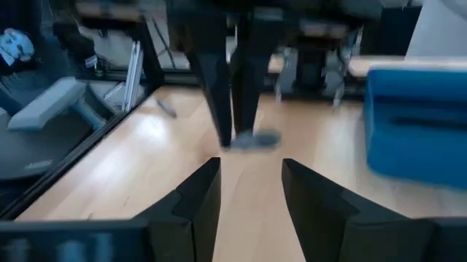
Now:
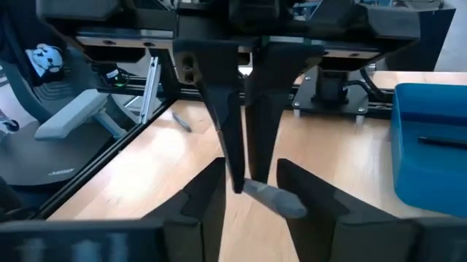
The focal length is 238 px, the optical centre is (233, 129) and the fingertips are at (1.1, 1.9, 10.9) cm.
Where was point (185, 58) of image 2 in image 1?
[179, 26]
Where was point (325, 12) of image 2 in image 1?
out of view
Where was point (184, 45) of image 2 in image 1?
[178, 13]
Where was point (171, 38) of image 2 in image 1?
[167, 8]
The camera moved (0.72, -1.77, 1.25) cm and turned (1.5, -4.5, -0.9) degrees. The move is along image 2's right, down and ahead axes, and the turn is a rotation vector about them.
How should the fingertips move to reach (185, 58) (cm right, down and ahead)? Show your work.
Match in image 1: (179, 26)
Lens distortion: small
Corrected for the turn = (179, 26) rotated by (-1.5, 4.5, 0.9) degrees = (200, 34)
Disparity in y = 34 - 58 = -24 px
Pixels from centre = 34 - 129 = -95 px
Depth = (focal length × move down - pixels from centre × move ahead) / disparity = (238 × (-1.77) - (-95) × 1.25) / (-24) = (-421.26 - (-118.75)) / (-24) = -302.51 / (-24) = 12.6 cm
Right of the camera = (x - centre x) × depth / focal length = (185 - 233) × 12.6 / 238 = -2.5 cm
Down from the camera = (y - centre y) × depth / focal length = (58 - 129) × 12.6 / 238 = -3.8 cm
From the fingertips = (right, down, depth) - fingertips = (-2.5, -3.8, 12.6) - (1.1, 1.9, 10.9) = (-3.6, -5.7, 1.7) cm
Would the fingertips close on that exact spot? no
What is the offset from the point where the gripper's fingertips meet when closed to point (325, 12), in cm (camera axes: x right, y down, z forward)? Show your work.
Match in image 1: out of view, so can't triangulate
Depth ≈ 12.9 cm
Right of the camera = (x - centre x) × depth / focal length = (325 - 233) × 12.9 / 238 = 5.0 cm
Down from the camera = (y - centre y) × depth / focal length = (12 - 129) × 12.9 / 238 = -6.3 cm
From the fingertips = (right, down, depth) - fingertips = (5.0, -6.3, 12.9) - (1.1, 1.9, 10.9) = (3.9, -8.2, 2.0) cm
Would the fingertips close on that exact spot? no
